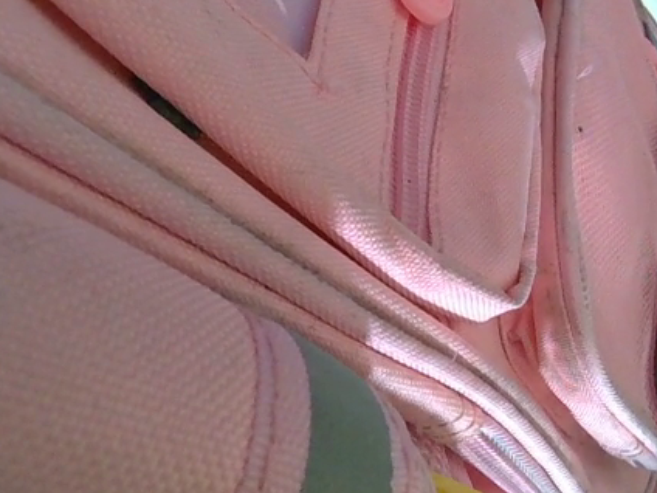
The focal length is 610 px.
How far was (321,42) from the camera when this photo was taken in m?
0.105

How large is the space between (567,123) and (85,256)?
0.141 meters

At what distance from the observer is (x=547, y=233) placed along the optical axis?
0.144m

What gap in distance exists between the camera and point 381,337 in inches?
3.73

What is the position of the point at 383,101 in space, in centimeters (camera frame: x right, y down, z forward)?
(1.0, -2.7, 11.4)

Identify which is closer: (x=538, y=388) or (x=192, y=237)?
(x=192, y=237)

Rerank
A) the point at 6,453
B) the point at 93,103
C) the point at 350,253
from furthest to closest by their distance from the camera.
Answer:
the point at 350,253 > the point at 93,103 > the point at 6,453

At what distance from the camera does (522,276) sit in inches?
5.03

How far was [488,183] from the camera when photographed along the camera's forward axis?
126mm

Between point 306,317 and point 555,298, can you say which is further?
point 555,298

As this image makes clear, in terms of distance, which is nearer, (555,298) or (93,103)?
(93,103)

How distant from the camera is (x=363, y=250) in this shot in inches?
3.69

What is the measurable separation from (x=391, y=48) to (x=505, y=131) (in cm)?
3.4

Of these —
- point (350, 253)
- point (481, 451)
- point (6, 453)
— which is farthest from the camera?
point (481, 451)

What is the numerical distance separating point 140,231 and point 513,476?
0.099 metres

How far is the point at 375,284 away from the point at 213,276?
2.8 centimetres

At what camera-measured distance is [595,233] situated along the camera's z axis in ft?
0.539

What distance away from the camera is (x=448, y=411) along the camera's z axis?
110 millimetres

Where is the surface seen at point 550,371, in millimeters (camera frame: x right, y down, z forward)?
(54, 30, 142)

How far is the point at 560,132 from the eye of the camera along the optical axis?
0.515 ft

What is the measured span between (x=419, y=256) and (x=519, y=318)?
53 mm

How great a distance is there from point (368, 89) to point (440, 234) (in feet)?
0.097

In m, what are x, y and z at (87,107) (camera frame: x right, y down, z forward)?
(-0.026, -0.015, 0.069)
